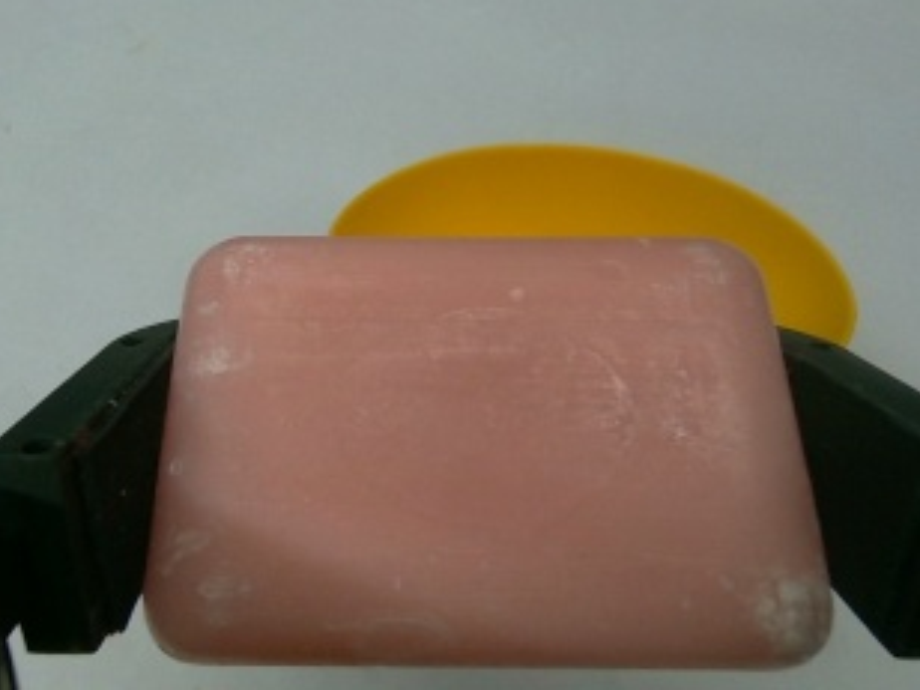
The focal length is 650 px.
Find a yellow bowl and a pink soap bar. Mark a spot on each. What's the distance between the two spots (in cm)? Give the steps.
Yellow bowl: pixel (506, 189), depth ≈ 18.5 cm
Pink soap bar: pixel (485, 482), depth ≈ 7.1 cm
Offset in the image plane ≈ 6.0 cm
Depth offset = 18.5 - 7.1 = 11.4 cm
Distance = √(offset in the image plane² + depth offset²) = √(6.0² + 11.4²) = 12.9 cm
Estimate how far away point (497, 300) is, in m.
0.078
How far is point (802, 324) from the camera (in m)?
0.157
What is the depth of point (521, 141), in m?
0.252
